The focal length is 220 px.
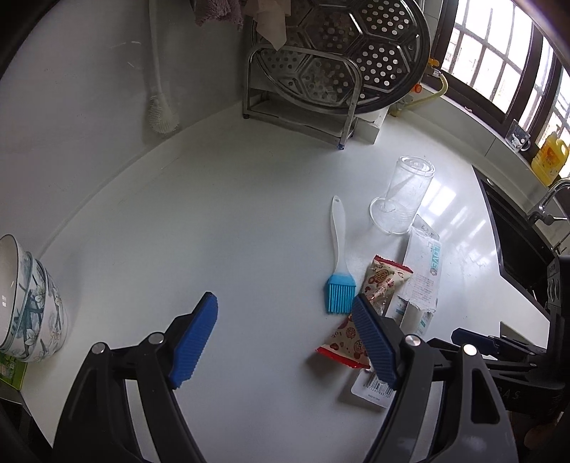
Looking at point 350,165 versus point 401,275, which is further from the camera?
point 350,165

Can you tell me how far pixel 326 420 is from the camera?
135 mm

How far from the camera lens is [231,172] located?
29.6 centimetres

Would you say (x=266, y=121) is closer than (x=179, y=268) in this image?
No

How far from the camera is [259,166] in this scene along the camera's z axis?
1.012 ft

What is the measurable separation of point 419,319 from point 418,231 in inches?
4.74

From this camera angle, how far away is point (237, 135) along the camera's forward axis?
0.360 meters

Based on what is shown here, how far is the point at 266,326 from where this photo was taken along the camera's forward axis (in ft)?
0.598

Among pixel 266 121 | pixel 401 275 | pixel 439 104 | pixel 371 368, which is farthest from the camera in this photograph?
pixel 439 104

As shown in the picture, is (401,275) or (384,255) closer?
(401,275)

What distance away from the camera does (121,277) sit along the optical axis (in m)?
0.187

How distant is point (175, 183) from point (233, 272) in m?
0.165

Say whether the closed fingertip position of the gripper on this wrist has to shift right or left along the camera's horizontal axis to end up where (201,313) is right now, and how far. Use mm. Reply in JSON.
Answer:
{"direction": "left", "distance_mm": 38}

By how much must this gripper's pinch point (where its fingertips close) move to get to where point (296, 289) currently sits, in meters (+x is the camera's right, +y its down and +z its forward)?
(0.012, 0.014, 0.075)

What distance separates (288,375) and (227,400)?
0.056 meters

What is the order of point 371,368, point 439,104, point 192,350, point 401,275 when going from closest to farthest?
point 192,350 < point 371,368 < point 401,275 < point 439,104

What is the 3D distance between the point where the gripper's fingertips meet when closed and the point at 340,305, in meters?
0.090

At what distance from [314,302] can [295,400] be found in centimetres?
9.4

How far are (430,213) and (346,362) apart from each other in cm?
27.8

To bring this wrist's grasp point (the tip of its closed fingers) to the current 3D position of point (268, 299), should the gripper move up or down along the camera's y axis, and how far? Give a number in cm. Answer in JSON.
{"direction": "down", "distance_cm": 2.2}

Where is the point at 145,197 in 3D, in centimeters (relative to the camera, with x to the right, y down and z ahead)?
(-19.2, -5.6, 25.5)

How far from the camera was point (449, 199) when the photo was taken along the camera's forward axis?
0.331m

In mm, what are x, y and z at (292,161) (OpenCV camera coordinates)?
(12, -120, 324)

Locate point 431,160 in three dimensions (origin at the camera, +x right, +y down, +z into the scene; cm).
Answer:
(35.3, -18.7, 41.3)

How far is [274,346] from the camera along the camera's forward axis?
0.172 metres

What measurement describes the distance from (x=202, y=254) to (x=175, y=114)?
8.58 inches

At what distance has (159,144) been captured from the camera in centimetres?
26.8
